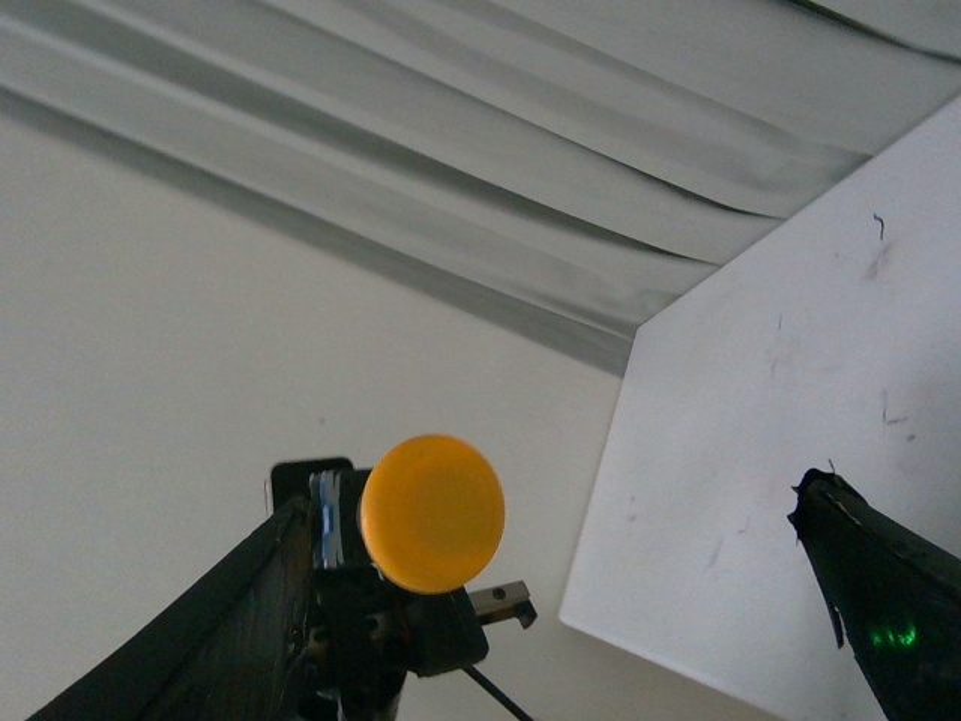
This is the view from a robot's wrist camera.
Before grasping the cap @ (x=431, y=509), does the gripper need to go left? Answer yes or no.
yes

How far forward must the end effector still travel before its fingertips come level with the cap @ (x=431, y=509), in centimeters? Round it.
about 3 cm

